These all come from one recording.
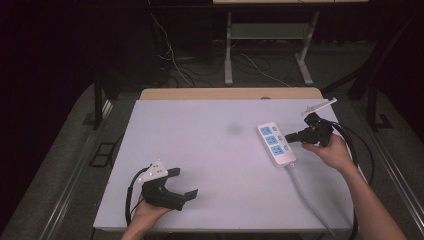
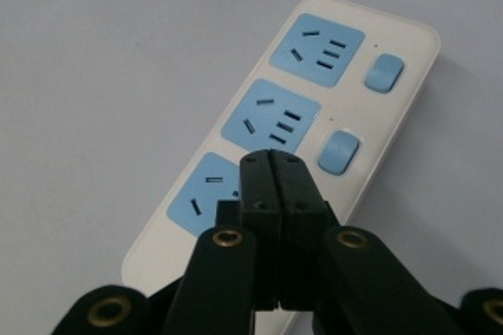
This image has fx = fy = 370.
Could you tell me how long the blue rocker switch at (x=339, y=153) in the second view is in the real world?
1.8 cm.
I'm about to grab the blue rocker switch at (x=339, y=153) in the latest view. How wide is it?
1.2 cm.
